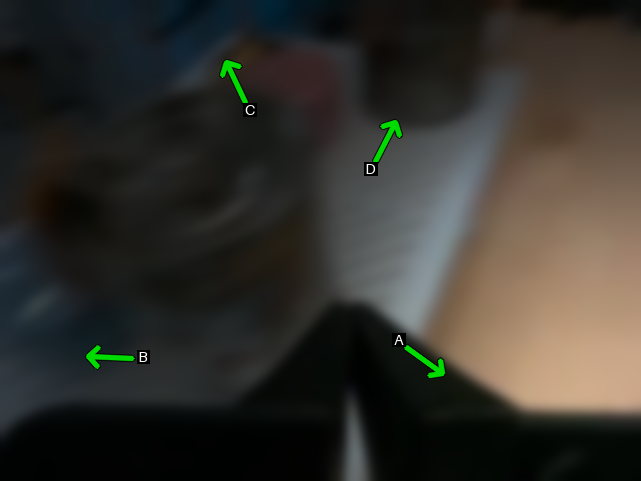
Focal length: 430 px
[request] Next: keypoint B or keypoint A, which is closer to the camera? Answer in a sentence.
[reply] Comparing keypoint B and keypoint A, the smaller distance from the camera belongs to keypoint A.
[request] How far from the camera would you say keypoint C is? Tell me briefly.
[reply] Keypoint C sits 32.7 centimetres from the camera.
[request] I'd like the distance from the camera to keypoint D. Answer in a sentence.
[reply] The camera sees keypoint D at a depth of 25.1 centimetres.
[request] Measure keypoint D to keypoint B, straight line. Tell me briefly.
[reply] From keypoint D to keypoint B it is 19.9 centimetres.
